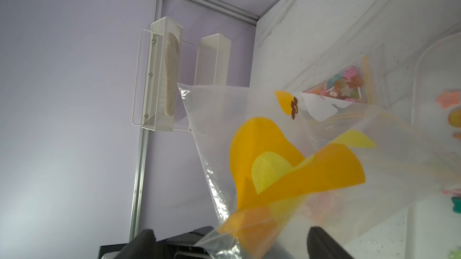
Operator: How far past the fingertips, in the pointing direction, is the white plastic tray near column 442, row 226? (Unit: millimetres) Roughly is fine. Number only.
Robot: 100
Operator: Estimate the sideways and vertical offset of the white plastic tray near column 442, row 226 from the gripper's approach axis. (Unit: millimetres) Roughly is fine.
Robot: right: 272, then down: 117
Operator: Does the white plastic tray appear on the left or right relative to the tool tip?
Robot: right
